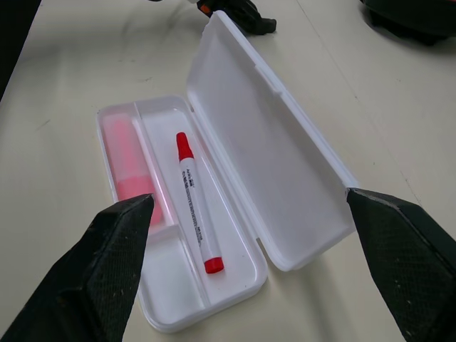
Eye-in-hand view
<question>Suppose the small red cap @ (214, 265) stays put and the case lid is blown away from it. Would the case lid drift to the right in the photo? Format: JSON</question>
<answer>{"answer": "yes"}</answer>
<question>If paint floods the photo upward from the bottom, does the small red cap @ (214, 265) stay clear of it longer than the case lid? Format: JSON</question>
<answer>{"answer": "no"}</answer>
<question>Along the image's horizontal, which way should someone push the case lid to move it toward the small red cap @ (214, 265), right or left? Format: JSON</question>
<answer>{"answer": "left"}</answer>
